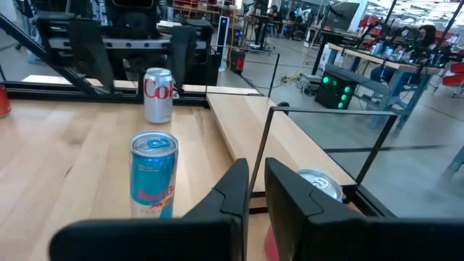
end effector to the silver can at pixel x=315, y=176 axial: 14 centimetres
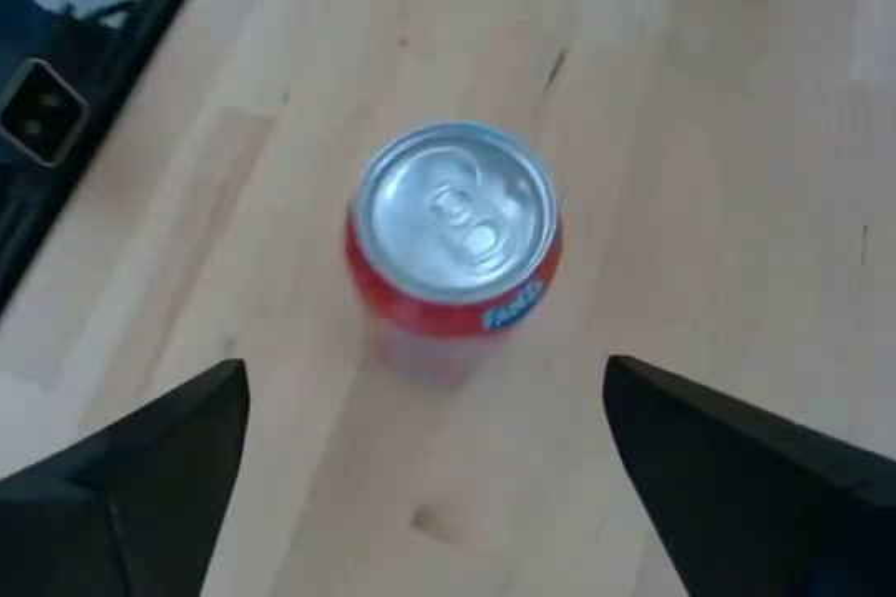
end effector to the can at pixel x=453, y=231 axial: 5 centimetres
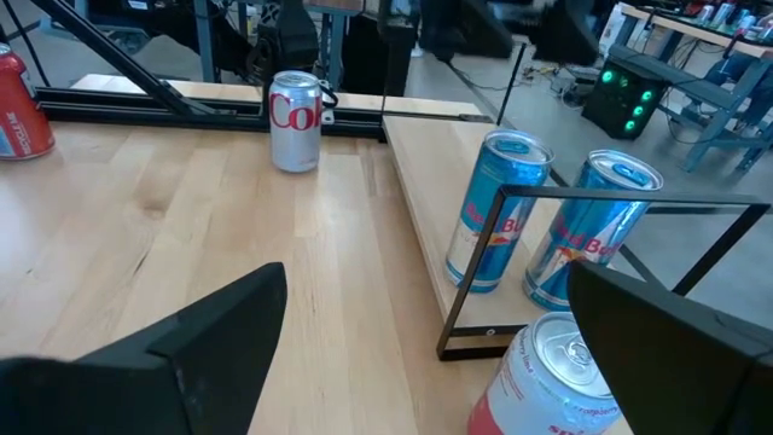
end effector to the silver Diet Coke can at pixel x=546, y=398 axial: 6 centimetres
